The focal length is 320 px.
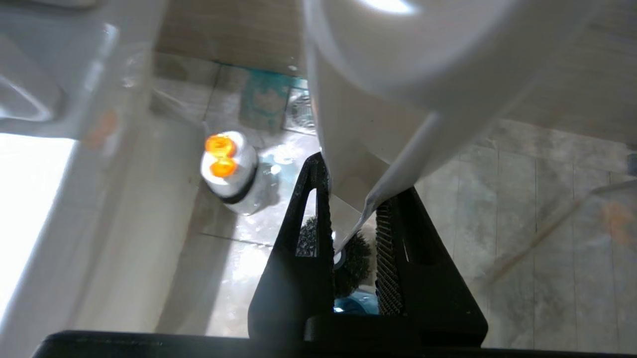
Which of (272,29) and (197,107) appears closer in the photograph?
(272,29)

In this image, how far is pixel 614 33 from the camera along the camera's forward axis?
459mm

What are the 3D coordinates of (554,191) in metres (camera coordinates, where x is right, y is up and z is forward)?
(0.501, -0.026, 0.672)

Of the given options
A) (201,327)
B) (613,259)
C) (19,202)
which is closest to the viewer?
(19,202)

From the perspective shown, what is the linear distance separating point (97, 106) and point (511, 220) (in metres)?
0.71

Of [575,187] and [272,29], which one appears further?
[575,187]

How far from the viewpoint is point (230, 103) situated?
0.69m

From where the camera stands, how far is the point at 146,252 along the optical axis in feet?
1.63

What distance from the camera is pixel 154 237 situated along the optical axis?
1.685 ft

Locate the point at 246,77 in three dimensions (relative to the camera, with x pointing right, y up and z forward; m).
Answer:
(-0.162, 0.227, 0.707)

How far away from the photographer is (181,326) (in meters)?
0.57

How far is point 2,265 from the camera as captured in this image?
19.5cm

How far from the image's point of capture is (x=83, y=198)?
0.24 metres

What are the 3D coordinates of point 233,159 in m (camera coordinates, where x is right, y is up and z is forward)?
(-0.105, 0.024, 0.391)

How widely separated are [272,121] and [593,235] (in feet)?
2.35

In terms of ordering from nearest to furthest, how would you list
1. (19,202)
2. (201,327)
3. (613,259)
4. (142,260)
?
(19,202)
(142,260)
(201,327)
(613,259)

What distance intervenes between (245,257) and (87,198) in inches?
15.51

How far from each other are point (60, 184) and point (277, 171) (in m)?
0.46

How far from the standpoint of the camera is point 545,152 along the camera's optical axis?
69.5 cm

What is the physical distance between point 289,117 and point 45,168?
20.10 inches

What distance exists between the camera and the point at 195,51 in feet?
2.25

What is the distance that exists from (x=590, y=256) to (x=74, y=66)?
2.861ft
